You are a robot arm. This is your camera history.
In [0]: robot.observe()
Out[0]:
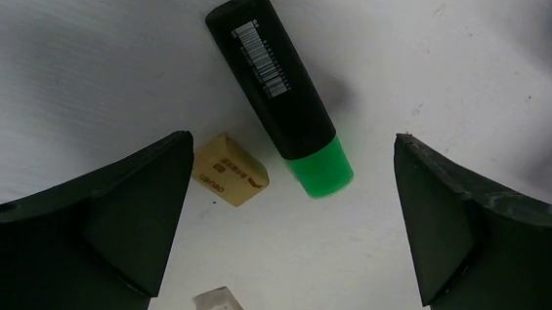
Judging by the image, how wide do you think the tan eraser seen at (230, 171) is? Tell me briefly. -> Maybe 2.4 cm.
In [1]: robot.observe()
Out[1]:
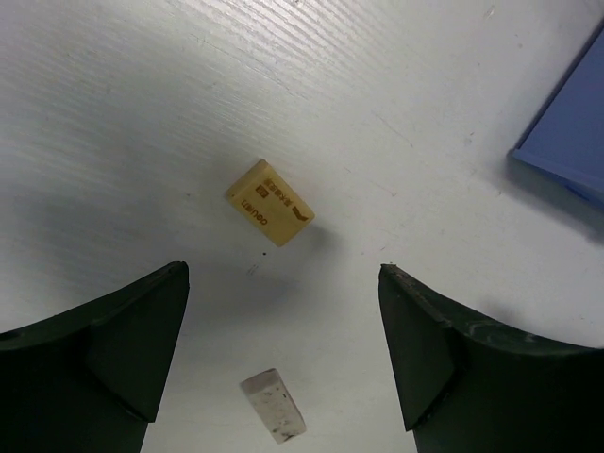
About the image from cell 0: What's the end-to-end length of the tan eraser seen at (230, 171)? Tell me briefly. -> That's around 3.5 cm.
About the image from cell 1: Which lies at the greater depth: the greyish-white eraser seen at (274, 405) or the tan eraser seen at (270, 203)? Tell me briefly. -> That's the greyish-white eraser.
